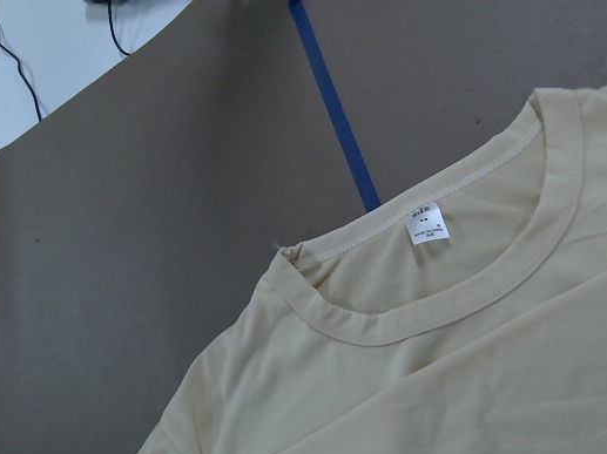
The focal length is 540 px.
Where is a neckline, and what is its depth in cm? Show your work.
Position in the image: (550, 110)
Edges: (309, 324), (582, 152)
Apparent size = sqrt((582 - 309)^2 + (324 - 152)^2) = 323 px
Real size: about 17.5 cm
Depth = focal length * real size / apparent size = 540 * 17.5 / 323 = 29.3 cm
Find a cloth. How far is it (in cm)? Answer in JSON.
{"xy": [473, 395], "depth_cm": 27.3}
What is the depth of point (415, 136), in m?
0.327
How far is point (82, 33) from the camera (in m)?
0.675
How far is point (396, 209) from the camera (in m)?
0.318
